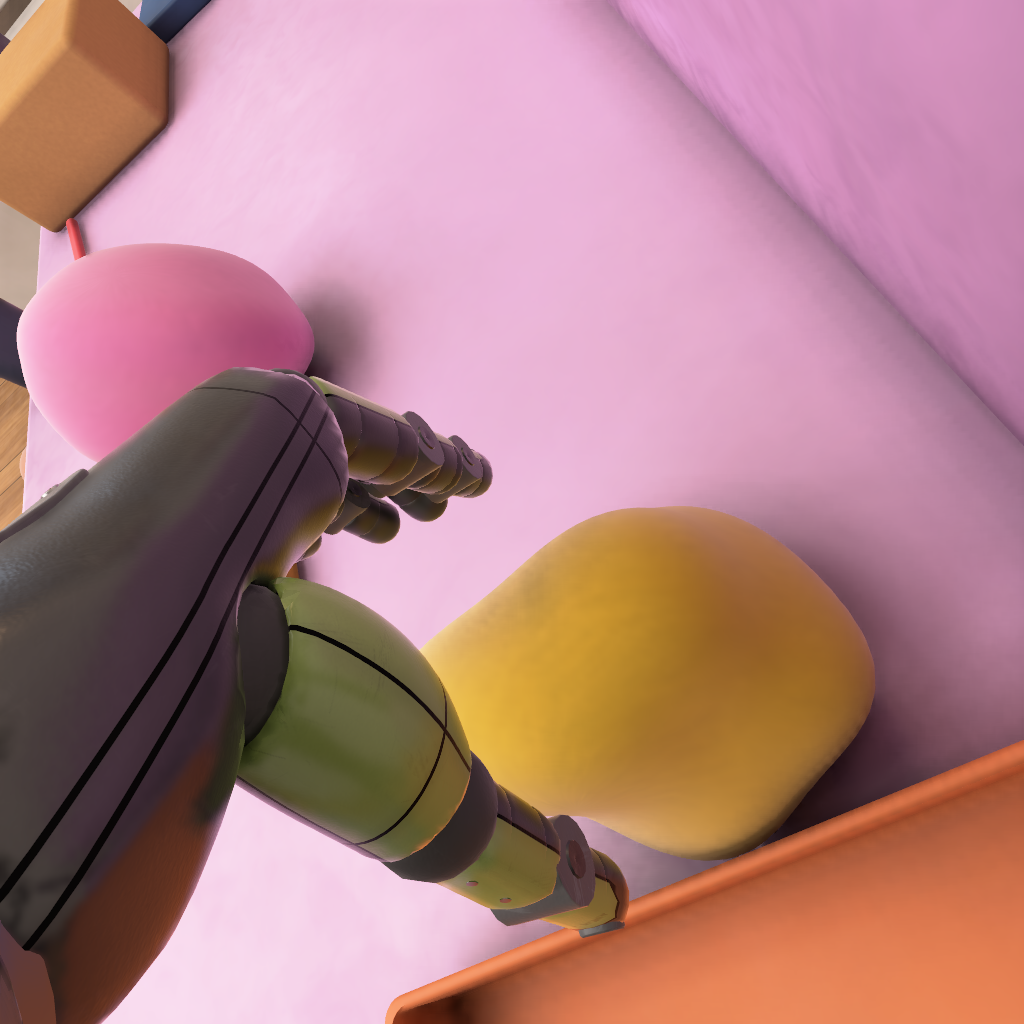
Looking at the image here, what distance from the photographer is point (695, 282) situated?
0.37m

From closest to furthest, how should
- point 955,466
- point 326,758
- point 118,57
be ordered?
point 326,758, point 955,466, point 118,57

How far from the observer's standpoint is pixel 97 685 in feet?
0.24

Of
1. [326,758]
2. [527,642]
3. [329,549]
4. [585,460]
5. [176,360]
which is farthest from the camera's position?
[329,549]

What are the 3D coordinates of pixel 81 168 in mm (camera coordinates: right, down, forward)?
(-493, -393, 844)

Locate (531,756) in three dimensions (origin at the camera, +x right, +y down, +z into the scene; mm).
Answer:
(5, 69, 207)

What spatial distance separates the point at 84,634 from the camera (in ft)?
0.24

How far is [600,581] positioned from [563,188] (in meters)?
0.32

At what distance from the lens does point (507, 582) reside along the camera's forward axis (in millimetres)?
249

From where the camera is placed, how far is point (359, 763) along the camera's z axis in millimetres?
99

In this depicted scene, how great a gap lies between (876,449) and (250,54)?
0.78m

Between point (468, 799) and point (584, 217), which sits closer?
point (468, 799)

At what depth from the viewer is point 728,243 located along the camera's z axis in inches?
14.44

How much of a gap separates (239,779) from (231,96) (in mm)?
852

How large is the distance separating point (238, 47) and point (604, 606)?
0.86 metres

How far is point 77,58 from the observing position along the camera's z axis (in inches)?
29.63

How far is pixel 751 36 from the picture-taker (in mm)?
264

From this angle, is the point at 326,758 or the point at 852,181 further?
the point at 852,181

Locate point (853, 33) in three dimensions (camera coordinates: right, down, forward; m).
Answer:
(0.088, -0.123, 0.190)

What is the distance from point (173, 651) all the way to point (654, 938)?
0.845 feet

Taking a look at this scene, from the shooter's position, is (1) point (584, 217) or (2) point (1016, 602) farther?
(1) point (584, 217)

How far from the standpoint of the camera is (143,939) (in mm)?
73

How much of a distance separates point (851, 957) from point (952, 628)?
11.5 centimetres
